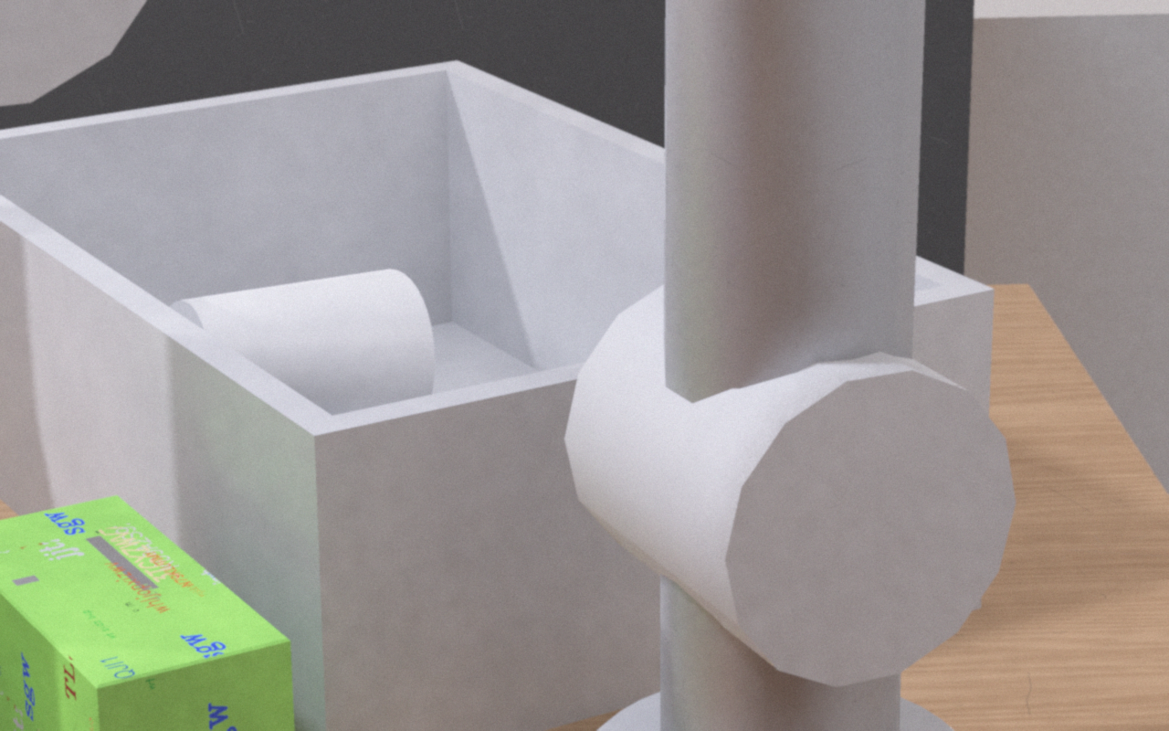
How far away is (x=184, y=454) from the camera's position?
1005 mm

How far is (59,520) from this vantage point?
965 mm

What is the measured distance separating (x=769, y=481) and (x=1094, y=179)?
3980 mm

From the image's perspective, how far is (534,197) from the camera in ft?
4.201

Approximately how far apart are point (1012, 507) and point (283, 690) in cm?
21.9

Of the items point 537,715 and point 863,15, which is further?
point 537,715

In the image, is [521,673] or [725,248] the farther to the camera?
[521,673]

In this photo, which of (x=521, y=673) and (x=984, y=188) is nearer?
(x=521, y=673)

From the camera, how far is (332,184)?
1315 mm

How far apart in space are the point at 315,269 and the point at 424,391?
0.757 ft

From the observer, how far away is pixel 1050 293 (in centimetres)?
417.8

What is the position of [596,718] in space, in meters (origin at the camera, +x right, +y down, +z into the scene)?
(0.004, 0.117, 0.999)

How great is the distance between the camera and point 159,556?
0.938 meters

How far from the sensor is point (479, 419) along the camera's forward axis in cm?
94.2

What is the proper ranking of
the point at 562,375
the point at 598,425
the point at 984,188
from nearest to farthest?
the point at 598,425 → the point at 562,375 → the point at 984,188

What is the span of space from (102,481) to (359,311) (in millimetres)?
111

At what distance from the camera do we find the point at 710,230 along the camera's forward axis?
81.4 cm

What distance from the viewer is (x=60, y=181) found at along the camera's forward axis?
4.092ft

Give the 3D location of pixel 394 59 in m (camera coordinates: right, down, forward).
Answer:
(-0.099, -0.160, 1.579)

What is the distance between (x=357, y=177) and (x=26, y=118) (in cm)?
32.3

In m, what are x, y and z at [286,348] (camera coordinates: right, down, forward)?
(-0.107, -0.006, 1.081)

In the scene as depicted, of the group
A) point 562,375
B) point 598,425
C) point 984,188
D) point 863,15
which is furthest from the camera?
point 984,188

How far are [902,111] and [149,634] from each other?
10.59 inches
